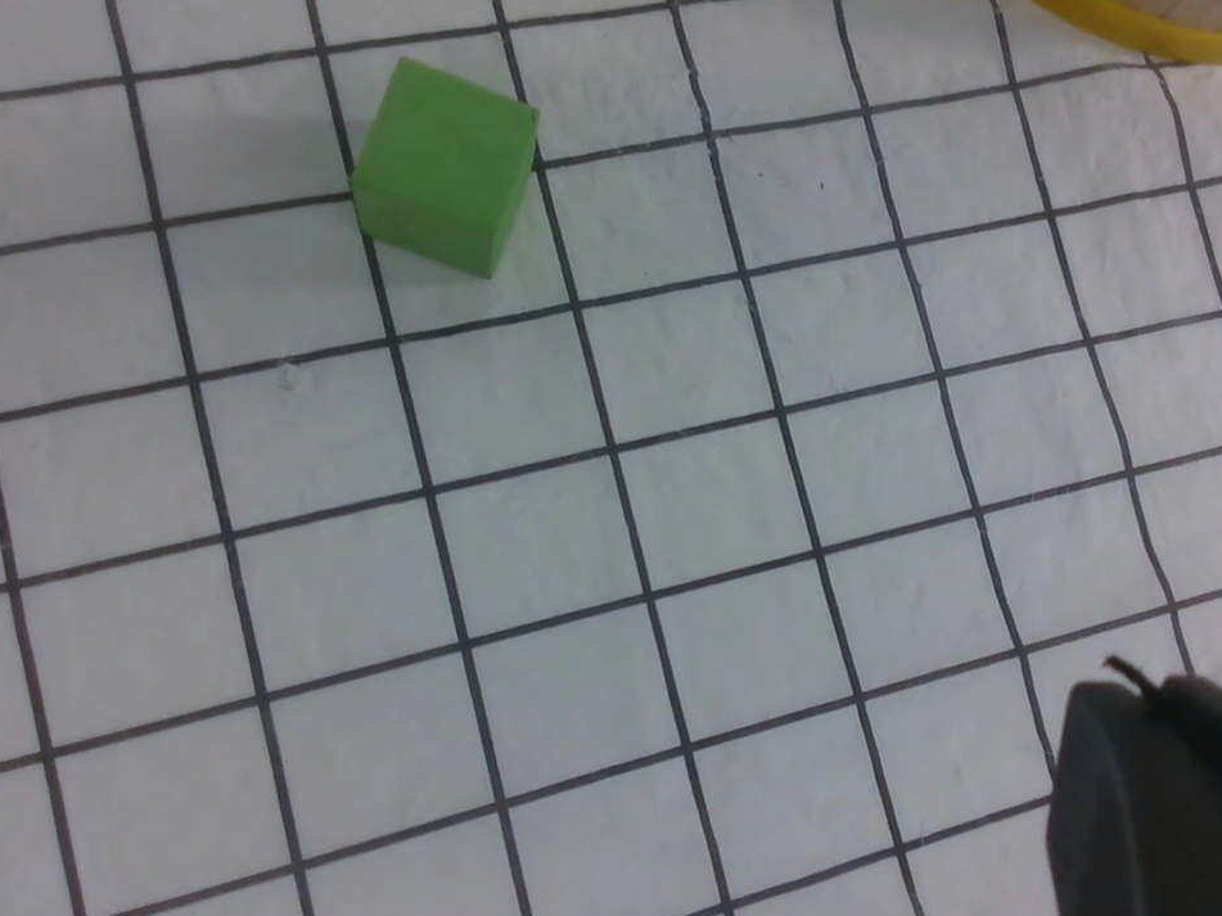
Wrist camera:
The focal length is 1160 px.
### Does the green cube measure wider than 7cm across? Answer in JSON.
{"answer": false}

